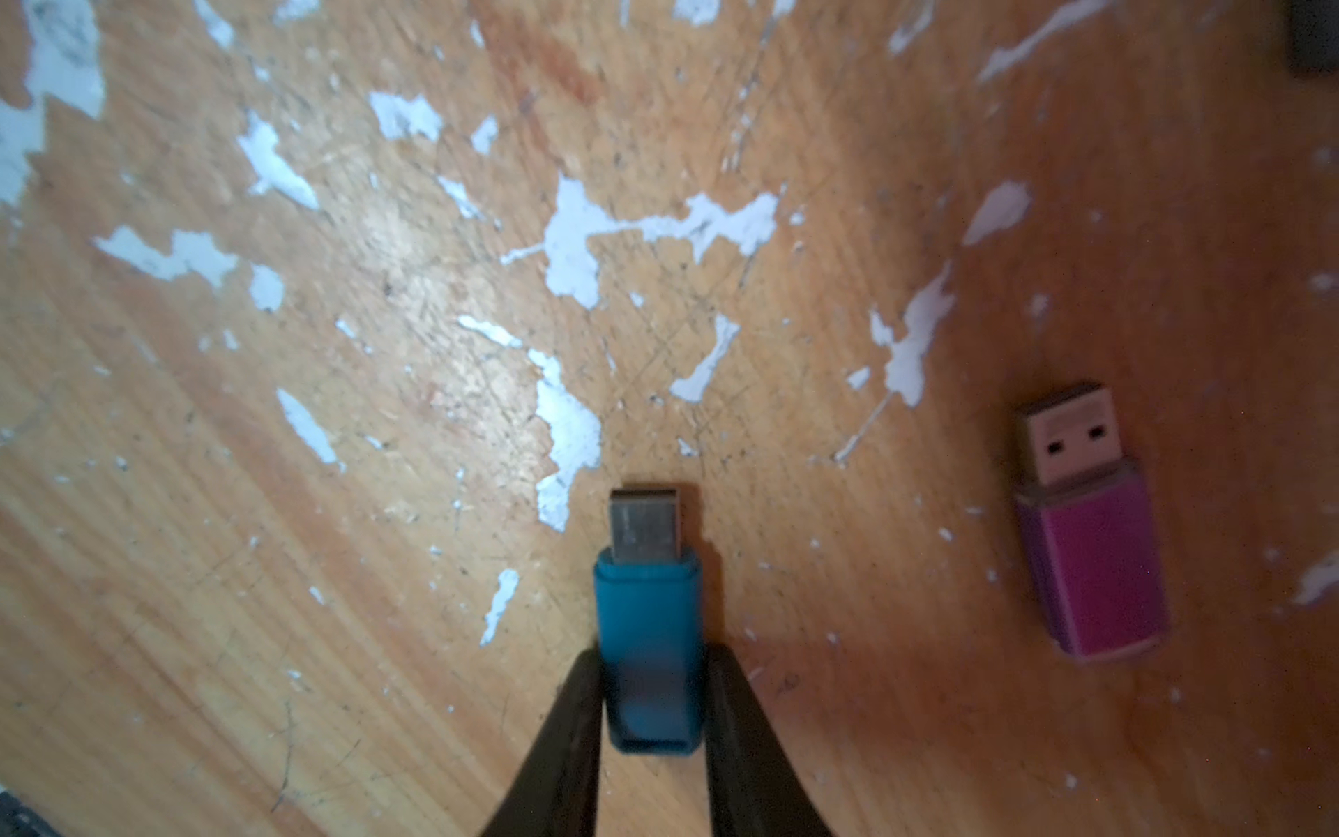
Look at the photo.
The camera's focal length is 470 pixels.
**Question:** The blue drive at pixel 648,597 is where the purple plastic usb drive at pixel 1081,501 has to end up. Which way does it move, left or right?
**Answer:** left

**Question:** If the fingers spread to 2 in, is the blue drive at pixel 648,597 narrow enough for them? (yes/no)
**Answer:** Yes.

